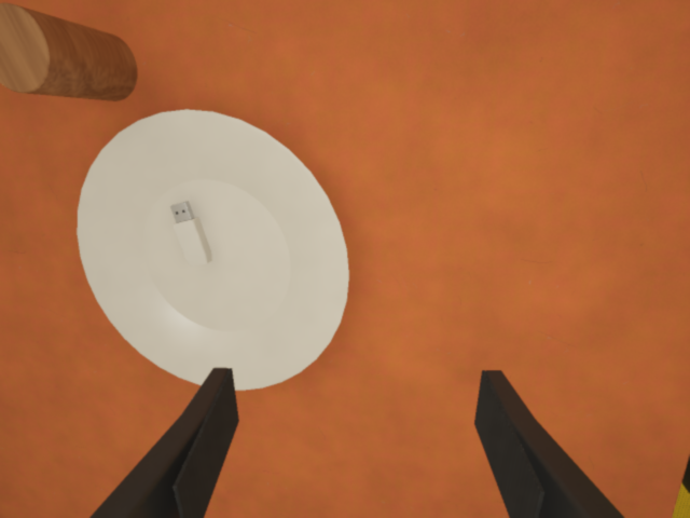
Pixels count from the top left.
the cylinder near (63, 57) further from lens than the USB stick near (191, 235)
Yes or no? no
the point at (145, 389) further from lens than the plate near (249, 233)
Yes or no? yes
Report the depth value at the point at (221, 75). roughly 23.7 cm
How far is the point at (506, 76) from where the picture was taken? roughly 20.9 cm
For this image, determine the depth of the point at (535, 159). roughly 21.8 cm
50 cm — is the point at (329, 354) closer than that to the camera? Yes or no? yes
